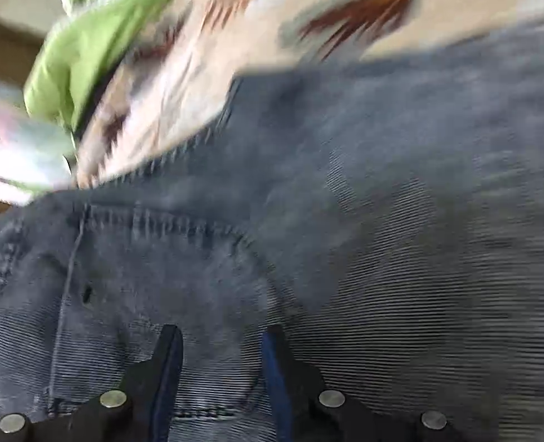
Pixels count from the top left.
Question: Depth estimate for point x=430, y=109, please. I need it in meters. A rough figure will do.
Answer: Looks like 0.12m.

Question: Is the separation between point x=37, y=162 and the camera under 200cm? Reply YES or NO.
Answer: YES

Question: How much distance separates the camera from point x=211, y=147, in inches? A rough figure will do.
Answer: Its depth is about 8in.

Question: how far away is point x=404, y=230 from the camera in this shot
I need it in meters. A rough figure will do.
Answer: Close to 0.12m.

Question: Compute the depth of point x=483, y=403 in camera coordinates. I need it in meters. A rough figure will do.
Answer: About 0.08m from the camera.

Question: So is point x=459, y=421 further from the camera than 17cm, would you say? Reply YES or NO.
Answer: NO

